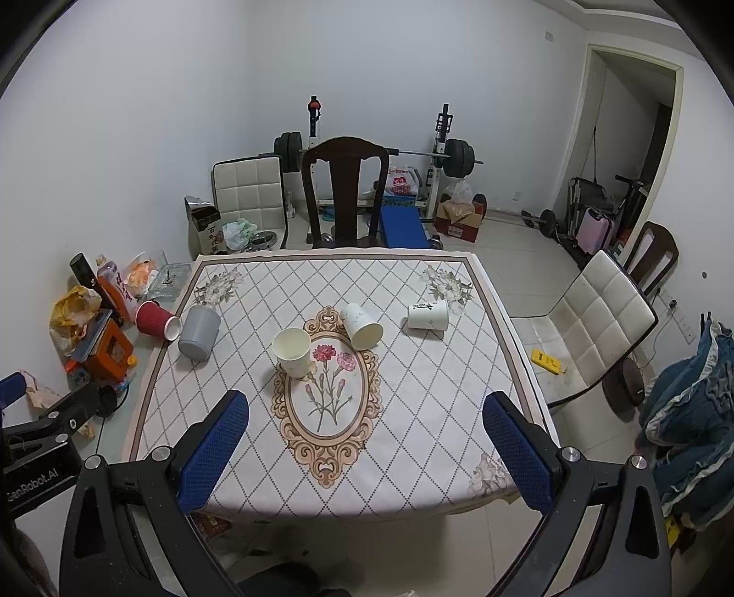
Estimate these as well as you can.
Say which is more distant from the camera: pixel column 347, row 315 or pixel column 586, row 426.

Pixel column 586, row 426.

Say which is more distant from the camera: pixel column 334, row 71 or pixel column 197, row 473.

Pixel column 334, row 71.

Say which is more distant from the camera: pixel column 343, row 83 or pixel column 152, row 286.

Pixel column 343, row 83.

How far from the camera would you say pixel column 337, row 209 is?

134.6 centimetres.

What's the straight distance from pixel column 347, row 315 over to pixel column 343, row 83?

207.7 centimetres.

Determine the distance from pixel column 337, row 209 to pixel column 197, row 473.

139.8 centimetres.

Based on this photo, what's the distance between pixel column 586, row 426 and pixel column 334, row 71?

293.0 centimetres.

